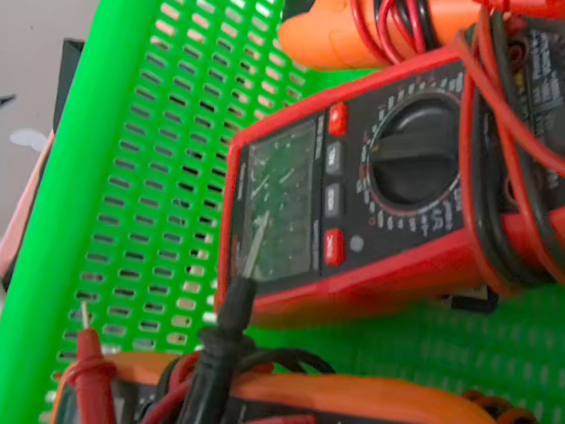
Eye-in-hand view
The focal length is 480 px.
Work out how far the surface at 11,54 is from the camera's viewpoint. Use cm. About 53.8 cm
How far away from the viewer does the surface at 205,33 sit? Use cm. About 24.4 cm
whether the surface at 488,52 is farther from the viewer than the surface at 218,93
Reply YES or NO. NO
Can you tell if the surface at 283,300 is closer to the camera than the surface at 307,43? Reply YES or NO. YES
